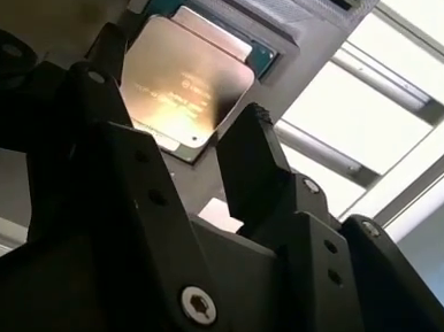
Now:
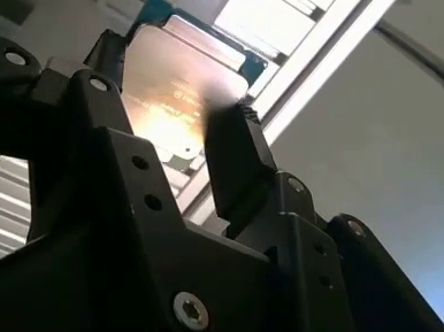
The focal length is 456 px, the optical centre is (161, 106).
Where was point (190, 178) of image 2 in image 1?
hidden
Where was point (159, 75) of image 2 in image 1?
moved
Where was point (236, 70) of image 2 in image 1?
moved
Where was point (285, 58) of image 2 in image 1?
[376, 177]
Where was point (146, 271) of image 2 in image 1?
on the gripper
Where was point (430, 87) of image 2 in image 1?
out of view
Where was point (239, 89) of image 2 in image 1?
moved
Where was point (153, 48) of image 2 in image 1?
moved
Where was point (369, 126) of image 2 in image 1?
hidden
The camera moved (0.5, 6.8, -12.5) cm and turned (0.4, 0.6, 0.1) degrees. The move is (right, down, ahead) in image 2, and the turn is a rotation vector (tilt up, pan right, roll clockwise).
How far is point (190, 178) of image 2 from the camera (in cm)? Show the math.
Same point in image 1: hidden, so can't triangulate
Estimated depth ≈ 38.0 cm
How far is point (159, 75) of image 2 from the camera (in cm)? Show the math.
Same point in image 1: it moved, so can't triangulate
Estimated depth ≈ 14.4 cm
